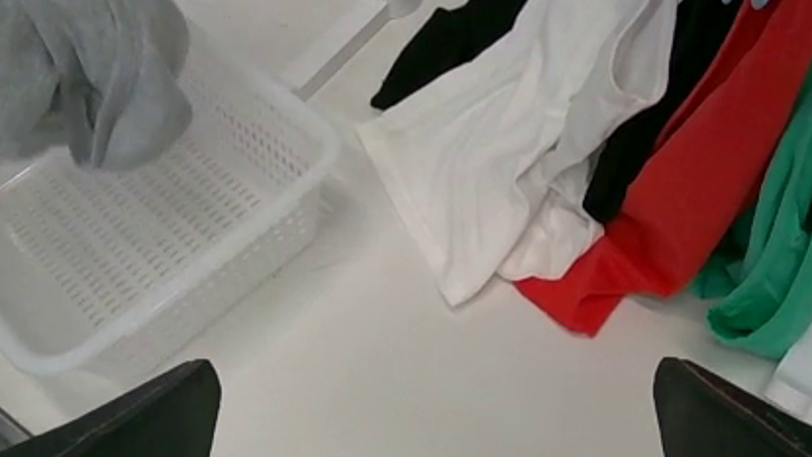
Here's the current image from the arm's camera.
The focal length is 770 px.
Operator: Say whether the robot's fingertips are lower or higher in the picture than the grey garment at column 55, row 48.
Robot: Lower.
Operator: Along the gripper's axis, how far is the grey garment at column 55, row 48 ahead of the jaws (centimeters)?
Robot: 30.8 centimeters.
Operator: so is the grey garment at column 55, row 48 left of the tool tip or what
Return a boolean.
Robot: True
